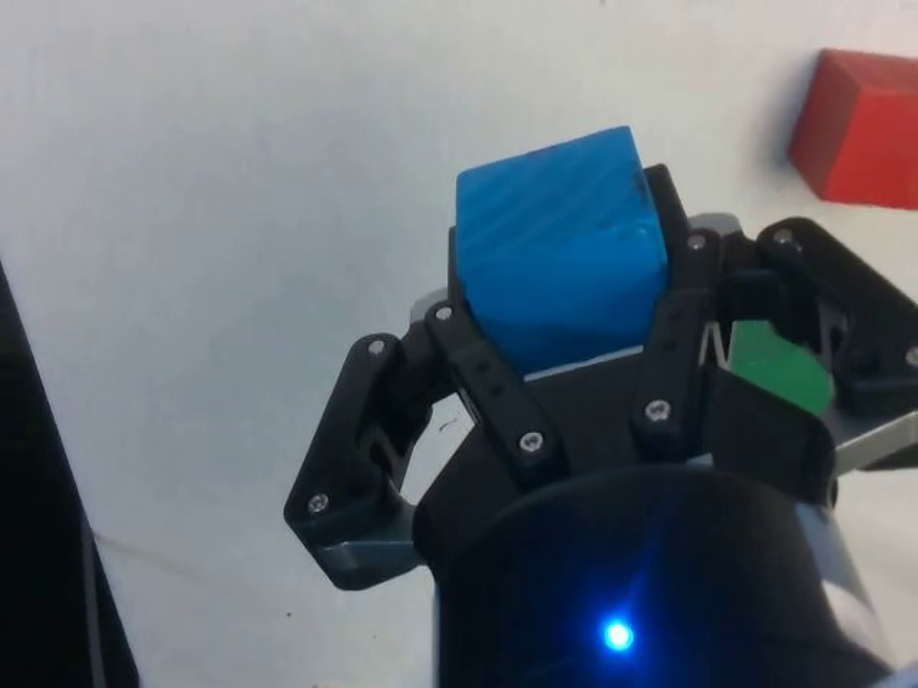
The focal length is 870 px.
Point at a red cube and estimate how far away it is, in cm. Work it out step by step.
Location: (858, 129)
Edge pixels: (850, 204), (865, 53)
Span in pixels = sqrt((865 - 850)^2 + (204 - 53)^2) = 152 px
Physical span ≈ 6.5 cm
Depth = focal length * physical span / span in pixels = 870 * 6.5 / 152 = 37.2 cm
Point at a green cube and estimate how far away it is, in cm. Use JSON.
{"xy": [781, 366], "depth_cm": 42.4}
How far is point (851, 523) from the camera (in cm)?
55.6
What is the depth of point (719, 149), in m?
0.411
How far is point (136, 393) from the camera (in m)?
0.511
